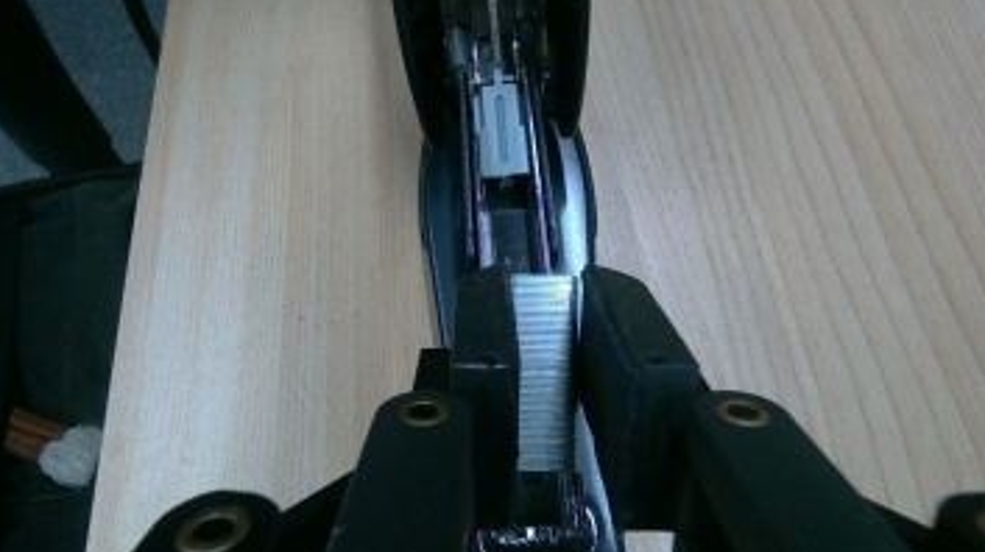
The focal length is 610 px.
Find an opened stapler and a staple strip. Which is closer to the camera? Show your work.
Opened stapler: pixel (503, 154), depth: about 15.4 cm
Staple strip: pixel (545, 369), depth: about 9.9 cm
Depths: 9.9 < 15.4
Closer: staple strip
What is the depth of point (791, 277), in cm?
18.1
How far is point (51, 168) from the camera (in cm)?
43.4
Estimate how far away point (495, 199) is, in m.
0.154
